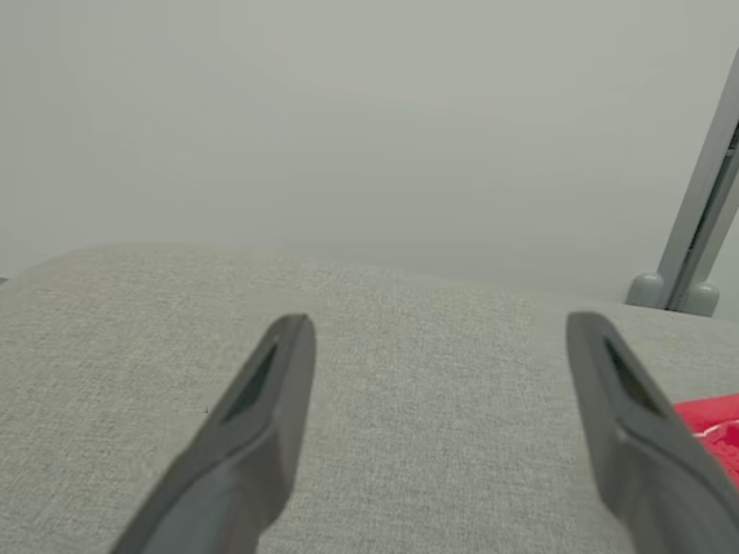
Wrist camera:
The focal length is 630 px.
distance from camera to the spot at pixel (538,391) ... 13.2 in
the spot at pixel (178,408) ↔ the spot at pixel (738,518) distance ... 11.1 in
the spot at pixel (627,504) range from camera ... 2.9 in
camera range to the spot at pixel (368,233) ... 31.8 in
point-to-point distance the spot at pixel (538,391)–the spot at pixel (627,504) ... 10.6 in
